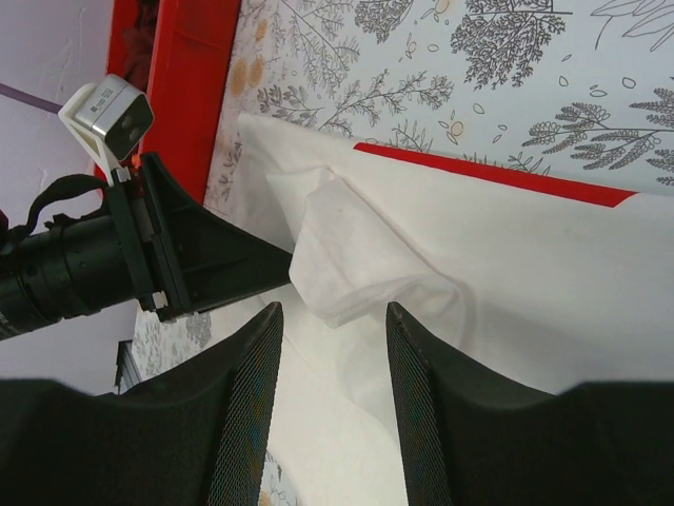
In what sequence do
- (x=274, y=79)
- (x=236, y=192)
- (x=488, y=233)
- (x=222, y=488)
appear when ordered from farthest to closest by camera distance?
(x=236, y=192)
(x=274, y=79)
(x=488, y=233)
(x=222, y=488)

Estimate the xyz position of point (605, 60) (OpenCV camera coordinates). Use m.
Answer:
(0.104, -0.077, 0.159)

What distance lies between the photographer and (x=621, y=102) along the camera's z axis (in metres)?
0.154

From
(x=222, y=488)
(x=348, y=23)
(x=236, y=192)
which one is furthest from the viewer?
(x=236, y=192)

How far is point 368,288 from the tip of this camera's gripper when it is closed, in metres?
0.065

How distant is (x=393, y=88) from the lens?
9.75 inches

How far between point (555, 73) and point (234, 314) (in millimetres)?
327

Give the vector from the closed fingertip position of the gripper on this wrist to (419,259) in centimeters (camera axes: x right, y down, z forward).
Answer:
(4.3, -1.8, 6.0)

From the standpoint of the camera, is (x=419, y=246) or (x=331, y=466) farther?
(x=331, y=466)

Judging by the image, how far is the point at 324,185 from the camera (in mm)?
265

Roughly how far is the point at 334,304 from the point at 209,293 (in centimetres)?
8.8

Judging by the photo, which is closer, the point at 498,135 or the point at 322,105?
the point at 498,135

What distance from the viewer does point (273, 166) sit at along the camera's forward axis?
339 millimetres

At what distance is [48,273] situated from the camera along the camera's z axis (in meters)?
0.235

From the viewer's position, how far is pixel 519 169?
0.185m

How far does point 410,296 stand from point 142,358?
1.919 feet

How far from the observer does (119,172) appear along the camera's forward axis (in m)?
0.244

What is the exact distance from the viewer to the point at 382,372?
0.223 meters

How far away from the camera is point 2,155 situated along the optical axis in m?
0.561

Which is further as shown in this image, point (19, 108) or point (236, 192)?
point (19, 108)

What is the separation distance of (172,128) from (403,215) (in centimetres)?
30.2

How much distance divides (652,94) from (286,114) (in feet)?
0.845

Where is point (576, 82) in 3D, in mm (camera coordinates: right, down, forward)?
(98, -71, 167)

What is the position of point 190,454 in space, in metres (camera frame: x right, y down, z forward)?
(-0.021, 0.028, 0.058)

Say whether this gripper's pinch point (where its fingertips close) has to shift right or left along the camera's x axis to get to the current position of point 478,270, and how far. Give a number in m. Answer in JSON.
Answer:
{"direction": "right", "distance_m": 0.065}

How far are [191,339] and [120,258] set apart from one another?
0.878ft

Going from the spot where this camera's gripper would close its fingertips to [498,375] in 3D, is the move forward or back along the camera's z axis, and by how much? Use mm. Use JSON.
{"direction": "back", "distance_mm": 65}
